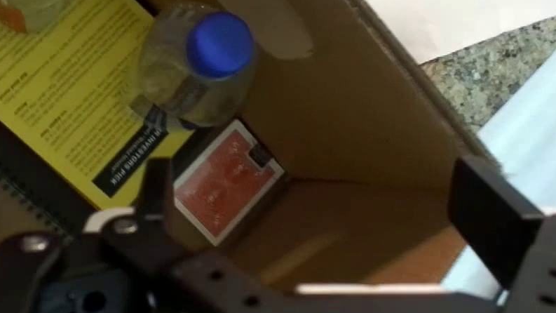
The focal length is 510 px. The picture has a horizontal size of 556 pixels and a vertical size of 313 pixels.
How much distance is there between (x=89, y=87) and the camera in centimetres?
37.9

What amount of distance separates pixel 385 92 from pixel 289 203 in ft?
0.649

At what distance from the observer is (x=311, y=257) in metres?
0.331

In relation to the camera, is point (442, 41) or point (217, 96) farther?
point (442, 41)

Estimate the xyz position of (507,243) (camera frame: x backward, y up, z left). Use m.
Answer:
(-0.139, -0.022, -0.057)

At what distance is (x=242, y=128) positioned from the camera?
17.72 inches

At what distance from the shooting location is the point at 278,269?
1.148 feet

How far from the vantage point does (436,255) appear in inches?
9.80

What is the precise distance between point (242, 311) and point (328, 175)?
0.319 meters

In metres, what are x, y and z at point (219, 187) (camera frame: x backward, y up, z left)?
(-0.445, -0.027, 0.051)

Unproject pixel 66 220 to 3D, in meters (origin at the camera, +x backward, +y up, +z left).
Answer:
(-0.399, -0.051, 0.170)

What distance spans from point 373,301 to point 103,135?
327 mm

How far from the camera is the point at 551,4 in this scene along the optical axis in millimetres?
312

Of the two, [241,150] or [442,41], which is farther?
[241,150]

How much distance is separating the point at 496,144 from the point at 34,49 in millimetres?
370

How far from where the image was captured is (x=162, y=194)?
0.130 m

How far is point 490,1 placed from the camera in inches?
13.59

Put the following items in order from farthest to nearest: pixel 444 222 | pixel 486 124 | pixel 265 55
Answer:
pixel 486 124, pixel 265 55, pixel 444 222

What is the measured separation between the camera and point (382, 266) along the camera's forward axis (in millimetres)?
271

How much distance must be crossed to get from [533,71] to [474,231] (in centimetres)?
34.9

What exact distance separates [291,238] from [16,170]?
0.218m

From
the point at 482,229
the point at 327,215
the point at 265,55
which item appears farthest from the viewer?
the point at 327,215

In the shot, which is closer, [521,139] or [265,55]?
[265,55]
